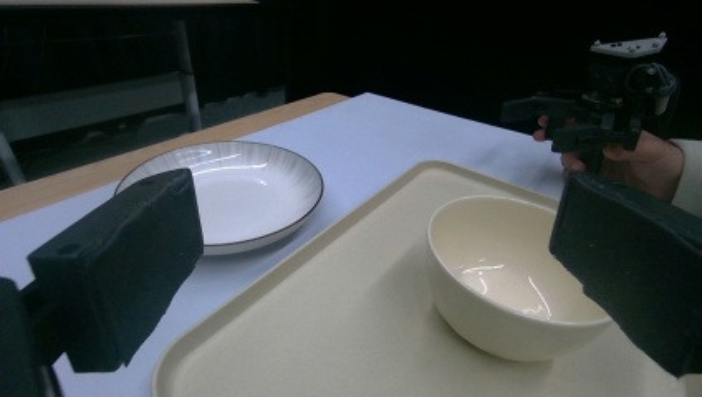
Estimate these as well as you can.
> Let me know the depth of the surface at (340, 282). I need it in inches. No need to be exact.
The distance between the lens and the surface at (340, 282) is 11 inches.
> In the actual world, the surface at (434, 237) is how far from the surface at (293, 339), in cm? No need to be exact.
The actual distance between the surface at (434, 237) and the surface at (293, 339) is close to 12 centimeters.
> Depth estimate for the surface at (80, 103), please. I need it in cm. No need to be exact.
The surface at (80, 103) lies at roughly 144 centimeters from the camera.
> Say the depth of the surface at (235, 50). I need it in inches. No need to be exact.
The range from the camera to the surface at (235, 50) is 95 inches.
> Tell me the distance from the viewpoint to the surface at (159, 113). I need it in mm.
In camera coordinates, the surface at (159, 113) has a depth of 2136 millimeters.
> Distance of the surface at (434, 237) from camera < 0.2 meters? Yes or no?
No.
